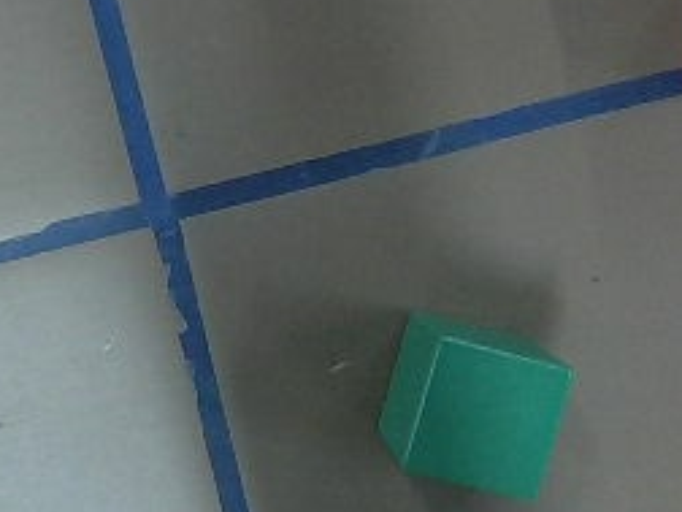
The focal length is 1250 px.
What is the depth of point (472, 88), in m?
0.464
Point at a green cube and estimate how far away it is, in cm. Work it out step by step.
Location: (472, 415)
Endpoints: (390, 384), (557, 431)
Size in pixels = √((557 − 390)² + (431 − 384)²) = 173 px
Real size ≈ 6.1 cm
Distance from the camera = focal length × real size ÷ size in pixels = 1250 × 6.1 ÷ 173 = 44.1 cm
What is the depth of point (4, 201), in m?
0.462
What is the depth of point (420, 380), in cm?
43.6
